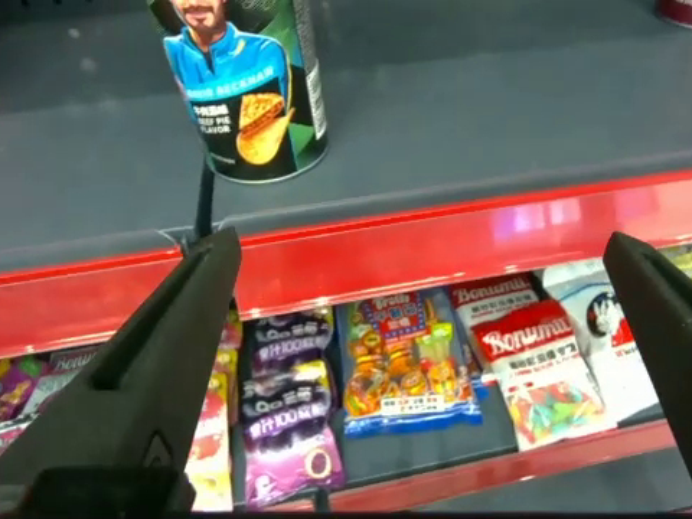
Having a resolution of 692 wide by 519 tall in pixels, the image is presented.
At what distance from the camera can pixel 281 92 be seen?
8.22 inches

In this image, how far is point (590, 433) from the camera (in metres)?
0.53

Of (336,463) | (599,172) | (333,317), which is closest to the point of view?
(599,172)

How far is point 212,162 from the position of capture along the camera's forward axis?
240 millimetres

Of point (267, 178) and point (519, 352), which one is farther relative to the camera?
point (519, 352)

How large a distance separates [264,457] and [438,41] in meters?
0.45

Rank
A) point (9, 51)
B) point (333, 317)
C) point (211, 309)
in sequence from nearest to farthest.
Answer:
point (211, 309), point (9, 51), point (333, 317)

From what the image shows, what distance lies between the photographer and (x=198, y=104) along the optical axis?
215 millimetres

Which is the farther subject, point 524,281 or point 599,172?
point 524,281

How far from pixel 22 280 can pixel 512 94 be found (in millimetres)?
268

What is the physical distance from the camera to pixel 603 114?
251 millimetres

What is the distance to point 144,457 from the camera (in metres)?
0.08

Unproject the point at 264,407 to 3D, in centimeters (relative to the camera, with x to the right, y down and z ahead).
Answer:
(-9.6, 17.6, 57.1)

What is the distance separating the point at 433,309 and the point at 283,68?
464 millimetres

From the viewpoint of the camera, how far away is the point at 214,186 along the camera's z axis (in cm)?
24.0

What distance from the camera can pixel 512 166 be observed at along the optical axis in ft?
0.74

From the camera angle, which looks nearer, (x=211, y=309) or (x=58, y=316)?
(x=211, y=309)

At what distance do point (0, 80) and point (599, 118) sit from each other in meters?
0.38

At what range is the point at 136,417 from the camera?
0.08m

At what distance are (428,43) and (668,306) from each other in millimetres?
284

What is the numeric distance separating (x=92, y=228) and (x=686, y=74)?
0.34m

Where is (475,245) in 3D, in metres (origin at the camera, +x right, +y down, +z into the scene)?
(0.061, -0.006, 0.220)

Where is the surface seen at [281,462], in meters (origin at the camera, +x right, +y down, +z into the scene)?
(-0.070, 0.224, 0.526)
